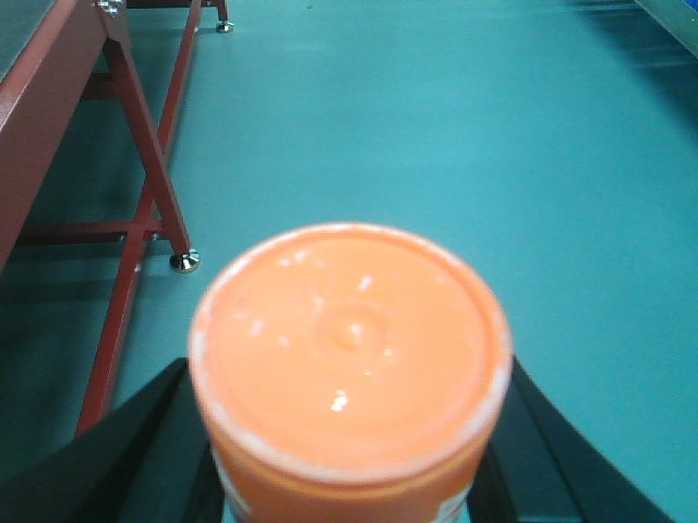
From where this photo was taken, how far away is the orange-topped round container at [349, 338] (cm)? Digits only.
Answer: 10.0
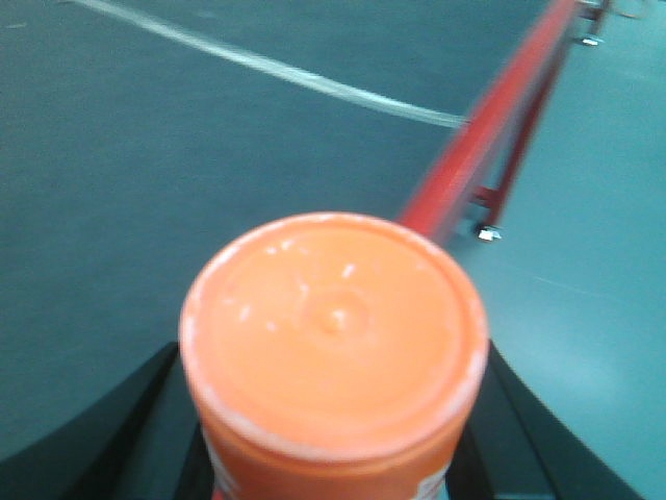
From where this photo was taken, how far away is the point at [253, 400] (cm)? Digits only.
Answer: 7.5
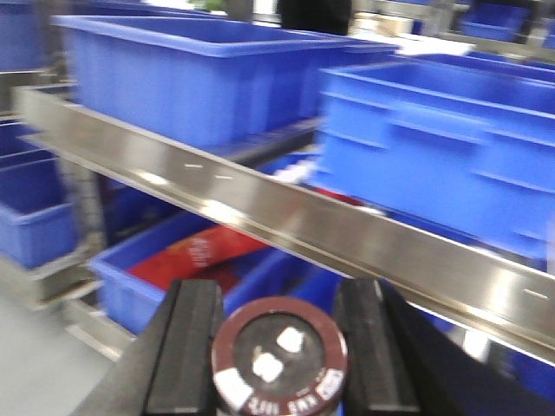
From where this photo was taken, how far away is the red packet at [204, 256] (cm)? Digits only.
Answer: 114.1
